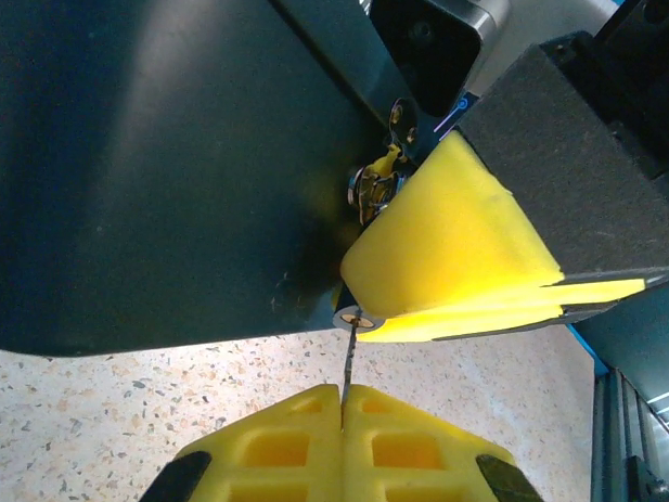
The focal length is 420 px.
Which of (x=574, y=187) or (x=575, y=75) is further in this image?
(x=575, y=75)

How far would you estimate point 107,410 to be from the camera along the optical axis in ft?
0.524

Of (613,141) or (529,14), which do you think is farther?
(529,14)

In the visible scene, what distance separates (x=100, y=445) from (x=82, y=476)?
1.1 centimetres

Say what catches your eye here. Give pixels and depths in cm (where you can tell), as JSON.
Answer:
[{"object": "key", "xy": [346, 368]}, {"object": "dark box", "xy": [153, 156]}, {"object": "brass hasp", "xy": [375, 187], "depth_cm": 11.1}, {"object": "padlock", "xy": [356, 318]}]

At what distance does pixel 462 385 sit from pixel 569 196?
0.283 m

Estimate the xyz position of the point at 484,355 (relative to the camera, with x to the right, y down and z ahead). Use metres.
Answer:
(0.138, 0.096, 0.387)

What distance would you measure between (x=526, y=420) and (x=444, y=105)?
0.314 meters

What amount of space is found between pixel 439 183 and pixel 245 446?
0.058m

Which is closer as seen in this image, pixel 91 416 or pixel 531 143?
pixel 531 143

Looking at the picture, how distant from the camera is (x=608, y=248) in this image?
76mm

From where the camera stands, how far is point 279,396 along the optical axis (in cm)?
21.4

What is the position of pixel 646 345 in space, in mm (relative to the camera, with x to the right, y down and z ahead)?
(459, 139, 610)

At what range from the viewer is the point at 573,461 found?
368mm

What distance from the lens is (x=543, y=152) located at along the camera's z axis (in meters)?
0.082

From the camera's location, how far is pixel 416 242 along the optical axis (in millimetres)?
84

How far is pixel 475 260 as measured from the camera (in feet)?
0.255

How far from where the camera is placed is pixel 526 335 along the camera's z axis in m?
0.482
